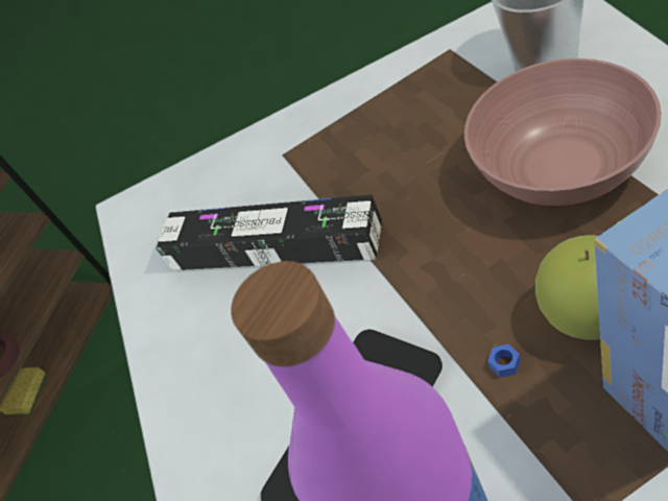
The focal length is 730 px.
**Question:** Between point (x=646, y=381) and the bowl at (x=563, y=129), what's the distance?
**Answer:** 0.285 m

**Question:** The box at (x=272, y=234) — depth?
**Answer:** 0.627 m

**Question:** Estimate the depth separation of the bowl at (x=563, y=129) relative to point (x=635, y=353).
**Answer:** 0.229 m

**Question:** Quick one: the nut at (x=504, y=353) or point (x=32, y=256), which is farther out from the camera?
**Answer:** point (x=32, y=256)

**Question:** How long would a straight line from point (x=223, y=121) to the nut at (x=504, y=353) be?
**Answer:** 1.721 m

**Question:** Pick the nearer of point (x=646, y=381) and point (x=476, y=79).
**Answer:** point (x=646, y=381)

**Question:** What's the range from the camera to point (x=506, y=405)?
**Answer:** 0.506 m

**Question:** Depth reading at point (x=223, y=121)?
**Answer:** 2.126 m

